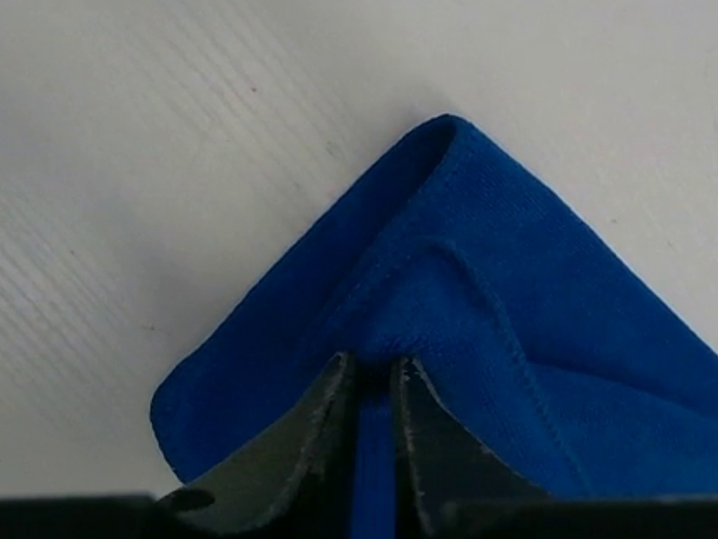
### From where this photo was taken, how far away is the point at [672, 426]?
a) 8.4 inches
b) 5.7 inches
a

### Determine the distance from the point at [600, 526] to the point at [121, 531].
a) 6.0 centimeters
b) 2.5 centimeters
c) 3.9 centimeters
b

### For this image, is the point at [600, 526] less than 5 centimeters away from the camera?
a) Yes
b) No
a

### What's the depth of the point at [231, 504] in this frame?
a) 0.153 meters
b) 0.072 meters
b

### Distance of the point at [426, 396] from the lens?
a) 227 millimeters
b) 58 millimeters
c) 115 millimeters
c

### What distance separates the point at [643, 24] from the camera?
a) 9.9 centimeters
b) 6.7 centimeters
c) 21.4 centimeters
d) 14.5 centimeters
c

